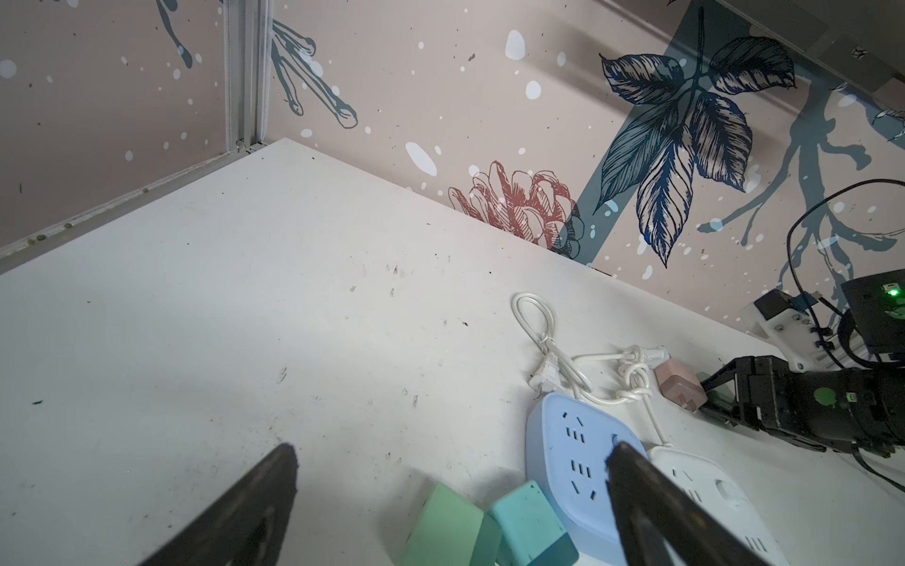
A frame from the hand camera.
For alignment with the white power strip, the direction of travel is right.
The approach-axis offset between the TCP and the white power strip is 3.9 inches.
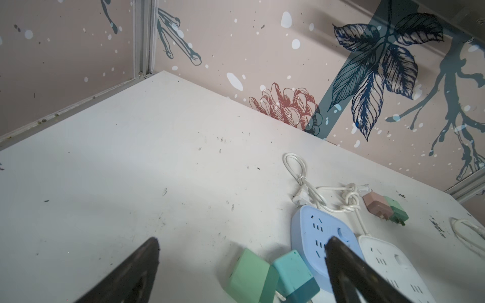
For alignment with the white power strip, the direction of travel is right.
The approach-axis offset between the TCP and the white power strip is 3.6 inches.
